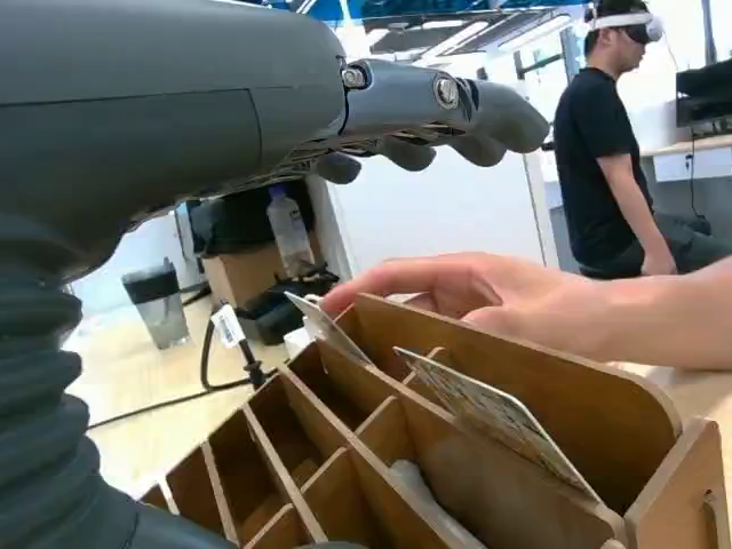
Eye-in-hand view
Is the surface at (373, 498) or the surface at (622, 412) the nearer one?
The surface at (622, 412)
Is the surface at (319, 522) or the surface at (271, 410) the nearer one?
The surface at (319, 522)
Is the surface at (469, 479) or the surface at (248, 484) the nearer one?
The surface at (469, 479)
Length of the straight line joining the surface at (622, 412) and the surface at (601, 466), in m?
~0.022 m
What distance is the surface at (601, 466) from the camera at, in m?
~0.127 m
